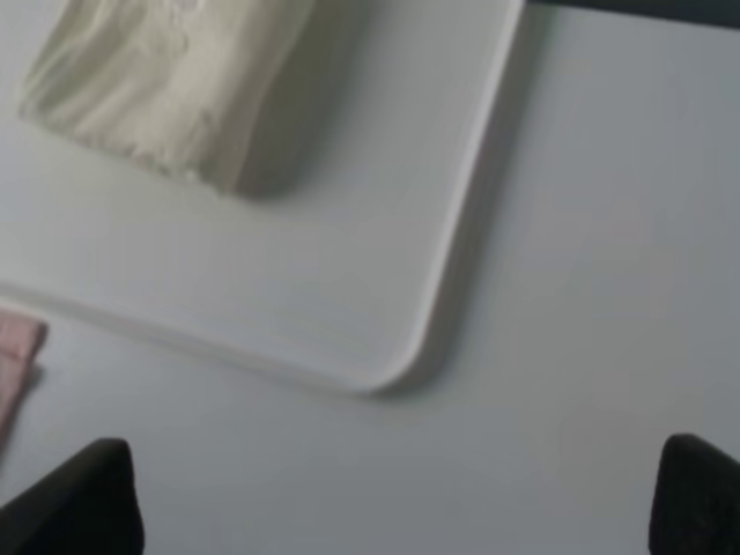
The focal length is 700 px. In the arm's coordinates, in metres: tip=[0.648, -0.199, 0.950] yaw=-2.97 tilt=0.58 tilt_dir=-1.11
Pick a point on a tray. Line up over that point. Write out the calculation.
Tray: at (383, 289)
Spot straight below the gripper: (447, 414)
Offset right in the picture ≈ -0.030 m
Offset up in the picture ≈ 0.061 m
Picture right, in the arm's axes = (cos(yaw), sin(yaw)) = (cos(-2.97), sin(-2.97)) = (-0.985, -0.171)
Picture up, in the arm's axes = (-sin(yaw), cos(yaw)) = (0.171, -0.985)
Move = offset right · picture right + offset up · picture up = -0.030 · (-0.985, -0.171) + 0.061 · (0.171, -0.985) = (0.040, -0.055) m
New position = tip + move = (0.648, -0.199) + (0.040, -0.055) = (0.688, -0.254) m
Length of the move = √(0.040² + (-0.055)²) = 0.068 m
Lined up before moving (within 0.02 m)? 0.068 ≥ 0.02, so no
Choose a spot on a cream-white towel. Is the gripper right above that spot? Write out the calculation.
Cream-white towel: at (161, 91)
Spot straight below the gripper: (447, 414)
Offset right in the picture ≈ -0.138 m
Offset up in the picture ≈ 0.159 m
Picture right, in the arm's axes = (cos(yaw), sin(yaw)) = (cos(-2.97), sin(-2.97)) = (-0.985, -0.171)
Picture up, in the arm's axes = (-sin(yaw), cos(yaw)) = (0.171, -0.985)
Move = offset right · picture right + offset up · picture up = -0.138 · (-0.985, -0.171) + 0.159 · (0.171, -0.985) = (0.163, -0.133) m
New position = tip + move = (0.648, -0.199) + (0.163, -0.133) = (0.811, -0.332) m
Length of the move = √(0.163² + (-0.133)²) = 0.210 m
Lined up (within 0.02 m)? 0.210 ≥ 0.02, so no
